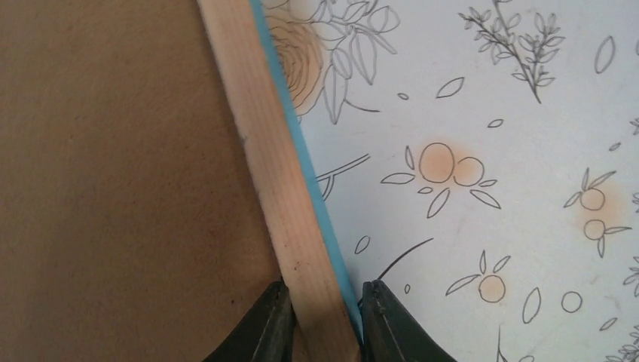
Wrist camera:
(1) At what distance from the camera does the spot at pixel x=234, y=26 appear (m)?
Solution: Around 0.097 m
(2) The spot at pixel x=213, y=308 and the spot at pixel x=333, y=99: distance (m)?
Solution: Around 0.078 m
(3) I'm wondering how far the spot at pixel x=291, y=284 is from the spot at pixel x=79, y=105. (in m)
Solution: Around 0.093 m
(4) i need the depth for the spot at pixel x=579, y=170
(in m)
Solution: Around 0.098 m
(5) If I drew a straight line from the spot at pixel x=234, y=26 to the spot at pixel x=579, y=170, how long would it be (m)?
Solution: Around 0.113 m
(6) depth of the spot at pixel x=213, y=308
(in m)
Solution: Around 0.104 m
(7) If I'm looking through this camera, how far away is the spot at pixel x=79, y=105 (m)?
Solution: Around 0.109 m
